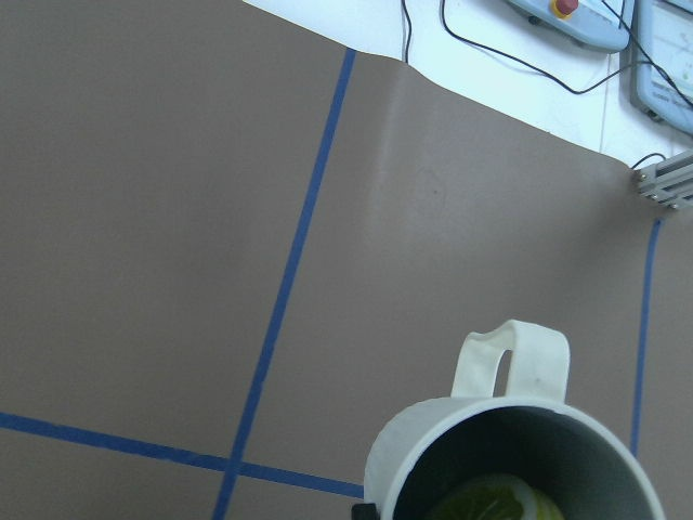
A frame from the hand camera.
For the point at (162,272) and the point at (296,125), whose distance to the camera is larger?
Answer:
the point at (296,125)
Pick the farther one: the point at (576,33) or the point at (315,478).
Answer:
the point at (576,33)
Please tell me the depth of the point at (591,112) as seen from the camera. A rough figure will do. Say it as you would aloud.
Answer:
seventy-three centimetres
